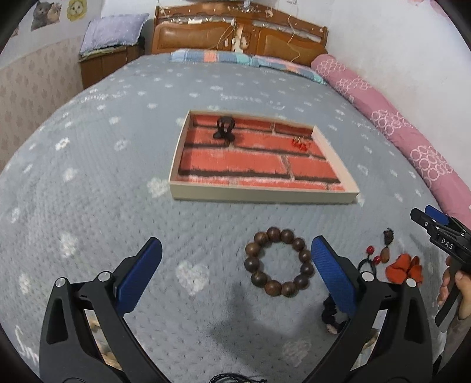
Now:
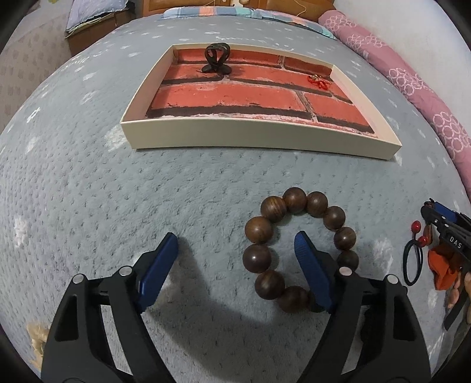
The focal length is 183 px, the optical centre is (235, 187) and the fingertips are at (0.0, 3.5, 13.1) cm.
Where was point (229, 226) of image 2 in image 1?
[236, 248]
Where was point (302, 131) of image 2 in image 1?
[280, 193]
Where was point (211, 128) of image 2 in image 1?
[225, 191]
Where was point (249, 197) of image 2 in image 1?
[247, 231]
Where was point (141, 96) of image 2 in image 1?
[176, 160]
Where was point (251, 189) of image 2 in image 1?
[249, 227]
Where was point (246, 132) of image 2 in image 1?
[245, 194]
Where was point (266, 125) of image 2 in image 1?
[258, 190]
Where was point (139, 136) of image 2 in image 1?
[180, 193]
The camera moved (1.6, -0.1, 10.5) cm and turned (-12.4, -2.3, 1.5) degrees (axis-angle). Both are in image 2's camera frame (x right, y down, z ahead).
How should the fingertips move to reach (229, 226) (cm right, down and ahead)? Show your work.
In image 1: (236, 248)
Lens distortion: too large to triangulate
Depth ≈ 12.9 cm
Right of the camera = (x − centre x) × depth / focal length = (229 − 235) × 12.9 / 183 = -0.4 cm
Down from the camera = (y − centre y) × depth / focal length = (226 − 187) × 12.9 / 183 = 2.7 cm
Offset = (right, down, depth) − fingertips = (-0.4, 2.7, 12.9) − (0.0, 3.5, 13.1) = (-0.4, -0.8, -0.2) cm
Between the fingers? yes
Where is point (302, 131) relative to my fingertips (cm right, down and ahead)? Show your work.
In image 1: (280, 193)
Lens distortion: too large to triangulate
Depth ≈ 15.0 cm
Right of the camera ≈ 5.9 cm
Down from the camera ≈ -5.0 cm
Offset = (right, down, depth) − fingertips = (5.9, -5.0, 15.0) − (0.0, 3.5, 13.1) = (5.9, -8.5, 1.9) cm
Between the fingers? no
